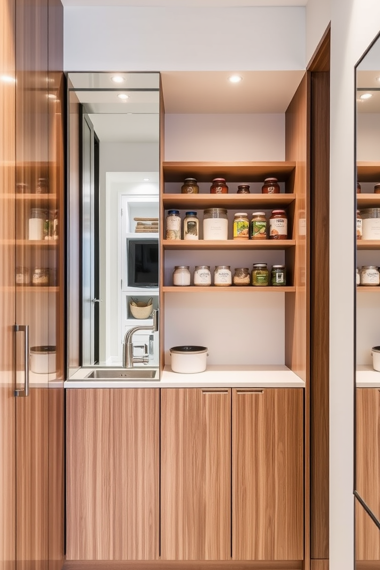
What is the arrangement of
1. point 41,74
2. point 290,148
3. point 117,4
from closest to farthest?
point 41,74, point 117,4, point 290,148

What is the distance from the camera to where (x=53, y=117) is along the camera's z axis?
2.24 m

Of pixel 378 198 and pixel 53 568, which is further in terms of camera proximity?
pixel 53 568

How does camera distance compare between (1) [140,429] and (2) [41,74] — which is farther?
(1) [140,429]

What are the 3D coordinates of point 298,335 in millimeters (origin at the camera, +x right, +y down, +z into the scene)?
(541, 251, 2545)

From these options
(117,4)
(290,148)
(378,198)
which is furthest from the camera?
(290,148)

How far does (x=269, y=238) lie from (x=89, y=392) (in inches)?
49.3

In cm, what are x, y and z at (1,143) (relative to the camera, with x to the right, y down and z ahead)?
(-57, -43, 152)

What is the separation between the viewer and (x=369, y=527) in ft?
4.68

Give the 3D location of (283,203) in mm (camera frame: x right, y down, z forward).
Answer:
(504, -441, 2725)

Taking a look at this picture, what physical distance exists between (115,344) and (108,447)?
494mm

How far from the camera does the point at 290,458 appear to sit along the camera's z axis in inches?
96.1

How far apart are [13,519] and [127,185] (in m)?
1.57

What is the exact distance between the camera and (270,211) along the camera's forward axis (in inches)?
116

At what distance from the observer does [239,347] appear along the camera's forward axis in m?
2.95

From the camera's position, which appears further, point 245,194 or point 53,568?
point 245,194

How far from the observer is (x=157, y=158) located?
250 centimetres

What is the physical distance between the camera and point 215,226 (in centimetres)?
269

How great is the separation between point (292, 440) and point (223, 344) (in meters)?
0.71

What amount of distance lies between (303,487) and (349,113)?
172 cm

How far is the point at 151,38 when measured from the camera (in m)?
2.40

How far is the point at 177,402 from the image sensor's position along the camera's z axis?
2419 millimetres

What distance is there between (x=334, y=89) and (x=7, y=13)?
3.69 ft
